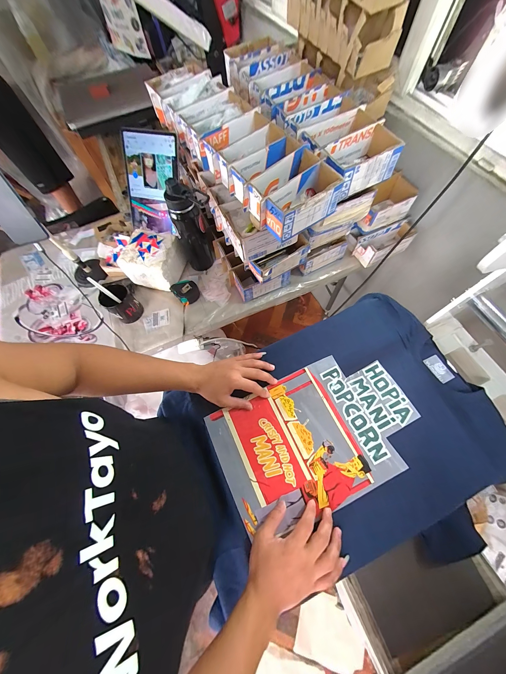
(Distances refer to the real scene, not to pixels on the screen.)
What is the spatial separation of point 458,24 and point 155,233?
3.239 feet

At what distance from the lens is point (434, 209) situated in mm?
668

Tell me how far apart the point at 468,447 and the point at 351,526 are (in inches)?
10.85

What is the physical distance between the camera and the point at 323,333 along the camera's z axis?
1.778ft

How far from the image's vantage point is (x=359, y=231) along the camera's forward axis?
0.770 meters

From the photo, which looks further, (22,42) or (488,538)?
(22,42)

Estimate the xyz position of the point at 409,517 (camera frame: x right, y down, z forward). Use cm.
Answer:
(27.1, 31.2, 40.6)

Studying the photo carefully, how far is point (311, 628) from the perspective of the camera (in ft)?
3.323

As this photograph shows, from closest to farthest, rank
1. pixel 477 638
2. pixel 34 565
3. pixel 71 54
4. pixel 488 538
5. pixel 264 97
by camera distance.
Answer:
1. pixel 34 565
2. pixel 477 638
3. pixel 264 97
4. pixel 488 538
5. pixel 71 54

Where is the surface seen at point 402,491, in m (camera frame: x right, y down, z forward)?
(0.264, 0.275, 0.416)

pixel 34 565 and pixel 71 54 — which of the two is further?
pixel 71 54

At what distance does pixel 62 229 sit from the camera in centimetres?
92.7

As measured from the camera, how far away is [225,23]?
1.039m

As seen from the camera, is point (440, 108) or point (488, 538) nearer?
point (440, 108)

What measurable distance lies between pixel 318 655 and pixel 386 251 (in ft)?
5.288

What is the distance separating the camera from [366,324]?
1.818 feet

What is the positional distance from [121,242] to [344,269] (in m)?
0.755

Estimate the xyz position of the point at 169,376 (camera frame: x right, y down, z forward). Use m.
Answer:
(-0.157, 0.075, 0.443)

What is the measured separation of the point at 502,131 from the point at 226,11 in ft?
4.027

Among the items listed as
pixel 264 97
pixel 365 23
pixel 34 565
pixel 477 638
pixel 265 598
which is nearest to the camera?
pixel 34 565

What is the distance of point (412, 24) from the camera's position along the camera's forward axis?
560 mm

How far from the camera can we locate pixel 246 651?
295 millimetres

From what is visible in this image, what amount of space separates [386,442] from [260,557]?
29.5 cm
